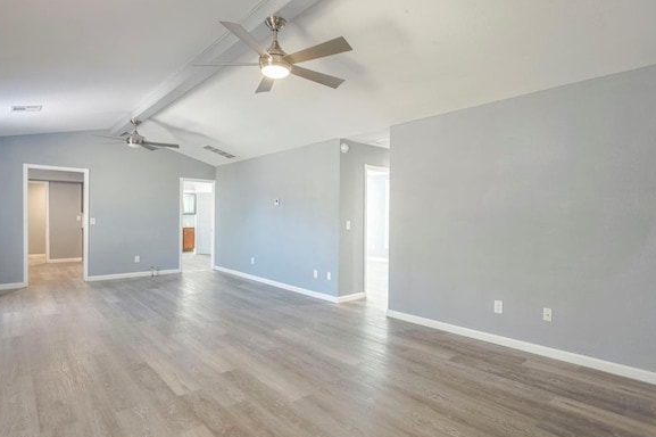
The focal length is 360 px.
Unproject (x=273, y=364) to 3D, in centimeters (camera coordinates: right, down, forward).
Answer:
(-49, 132, 324)

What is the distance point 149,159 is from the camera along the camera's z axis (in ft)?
26.0

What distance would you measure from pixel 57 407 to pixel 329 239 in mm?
3858

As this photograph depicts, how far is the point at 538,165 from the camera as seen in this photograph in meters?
3.49

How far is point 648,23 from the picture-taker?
98.3 inches

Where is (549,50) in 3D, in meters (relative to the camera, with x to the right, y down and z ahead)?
(1.79, -1.35, 2.91)

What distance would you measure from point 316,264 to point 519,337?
3.19 m

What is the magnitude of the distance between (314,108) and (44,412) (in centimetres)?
396

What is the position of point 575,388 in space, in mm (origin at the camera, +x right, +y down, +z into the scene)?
(1946, 1335, 2790)

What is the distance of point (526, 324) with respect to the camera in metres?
3.56

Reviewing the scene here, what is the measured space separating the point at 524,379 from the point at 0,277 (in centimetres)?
813

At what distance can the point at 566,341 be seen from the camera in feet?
10.9

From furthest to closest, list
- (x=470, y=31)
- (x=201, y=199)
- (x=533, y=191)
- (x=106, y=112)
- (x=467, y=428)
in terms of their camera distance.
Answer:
1. (x=201, y=199)
2. (x=106, y=112)
3. (x=533, y=191)
4. (x=470, y=31)
5. (x=467, y=428)

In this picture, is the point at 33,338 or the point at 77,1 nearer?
the point at 77,1

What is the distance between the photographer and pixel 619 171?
3046 millimetres

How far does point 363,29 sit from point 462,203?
215cm

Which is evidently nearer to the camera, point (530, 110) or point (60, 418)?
point (60, 418)

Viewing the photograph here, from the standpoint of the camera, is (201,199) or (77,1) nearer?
(77,1)

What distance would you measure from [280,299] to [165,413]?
3.32 m

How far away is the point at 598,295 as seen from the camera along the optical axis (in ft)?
10.3

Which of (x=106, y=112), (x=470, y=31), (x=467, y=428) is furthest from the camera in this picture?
(x=106, y=112)

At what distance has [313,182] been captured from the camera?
5.99 m

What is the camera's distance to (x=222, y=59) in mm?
3521
